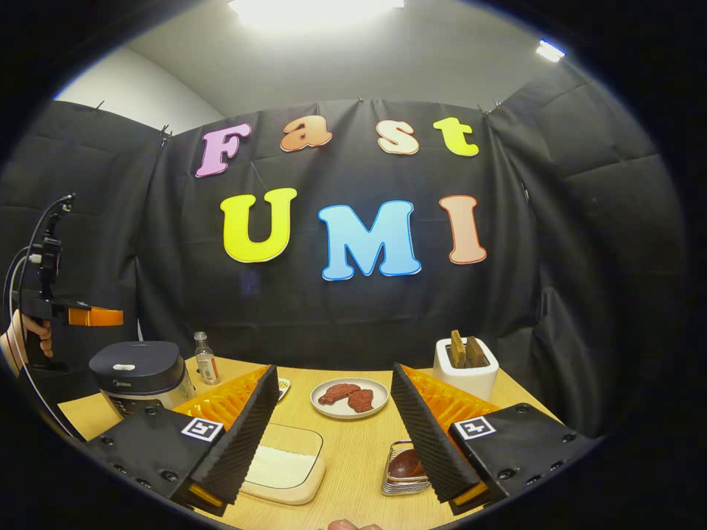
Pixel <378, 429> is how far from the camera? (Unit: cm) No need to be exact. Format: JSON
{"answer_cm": 40}
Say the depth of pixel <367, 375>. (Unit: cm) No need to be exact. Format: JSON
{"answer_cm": 70}
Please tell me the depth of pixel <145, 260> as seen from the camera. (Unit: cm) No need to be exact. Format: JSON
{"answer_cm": 77}
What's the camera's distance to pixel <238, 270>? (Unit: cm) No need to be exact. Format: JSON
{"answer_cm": 83}
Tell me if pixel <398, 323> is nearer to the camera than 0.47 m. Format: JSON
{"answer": false}
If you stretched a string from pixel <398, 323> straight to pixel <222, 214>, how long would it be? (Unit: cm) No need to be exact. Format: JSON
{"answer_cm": 85}
